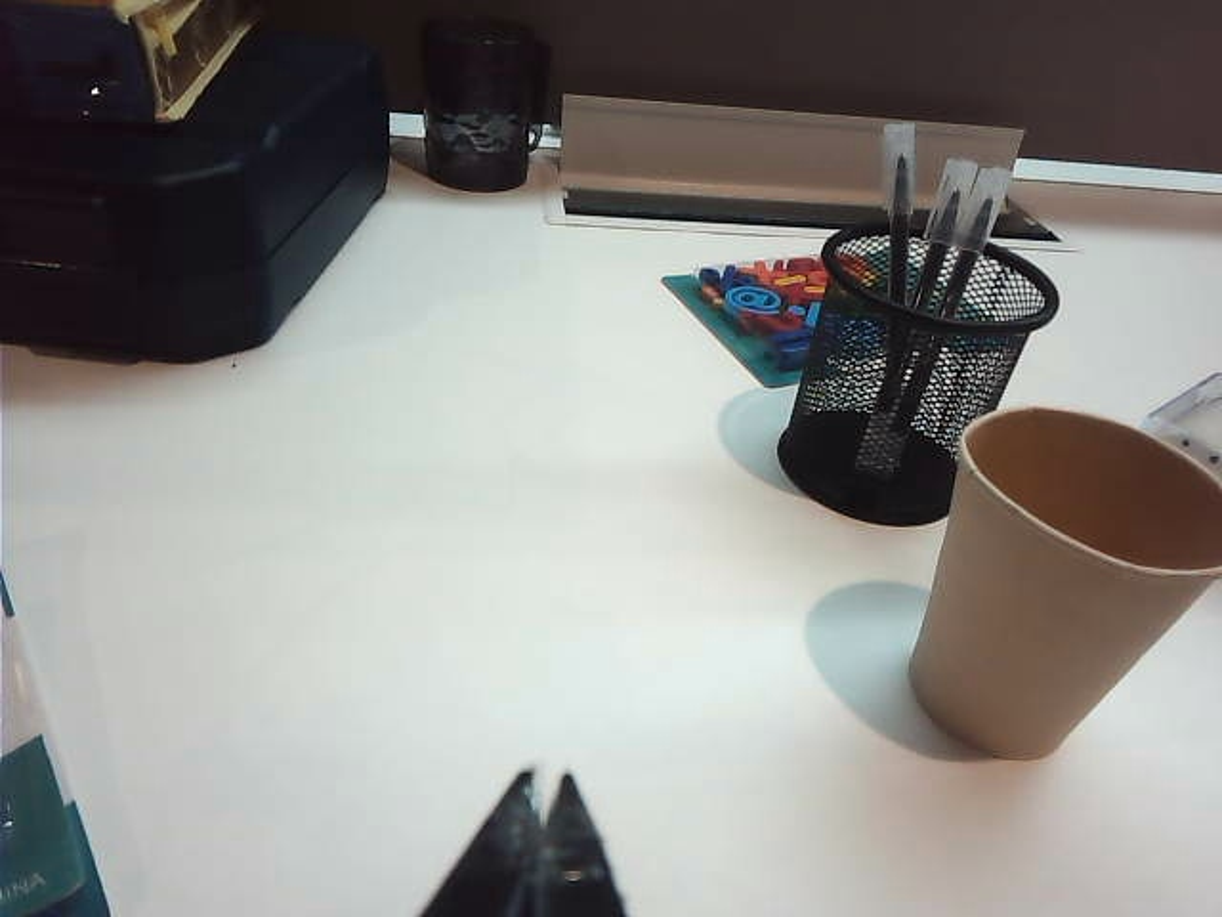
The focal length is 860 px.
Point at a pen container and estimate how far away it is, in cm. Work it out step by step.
Pixel: (898, 377)
Edges: (809, 355), (998, 399)
Span in the image = sqrt((998 - 809)^2 + (399 - 355)^2) = 194 px
Actual span ≈ 7.5 cm
Depth = focal length * actual span / span in the image = 860 * 7.5 / 194 = 33.2 cm
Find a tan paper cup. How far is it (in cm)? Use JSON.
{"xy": [1033, 606], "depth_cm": 23.6}
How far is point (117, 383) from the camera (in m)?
0.390
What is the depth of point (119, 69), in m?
0.379
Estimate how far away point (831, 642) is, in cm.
30.9
